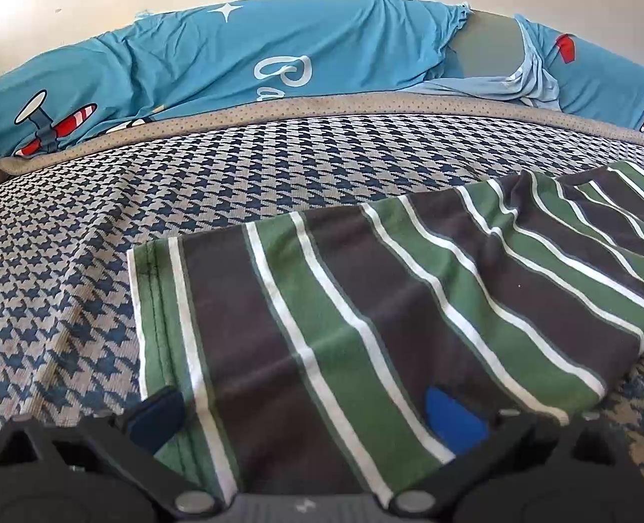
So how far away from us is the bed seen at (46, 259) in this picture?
roughly 24.8 centimetres

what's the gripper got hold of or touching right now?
looks like the striped cloth

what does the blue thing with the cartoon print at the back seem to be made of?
It looks like soft, thin fabric.

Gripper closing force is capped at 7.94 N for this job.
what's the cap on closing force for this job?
It's capped at 7.94 N.

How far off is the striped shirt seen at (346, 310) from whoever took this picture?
roughly 18.4 centimetres

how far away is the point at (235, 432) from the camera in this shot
roughly 12.9 centimetres

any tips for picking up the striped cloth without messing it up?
Pinch it gently near an edge and lift slowly so it doesn't bunch up or drag the cover underneath.

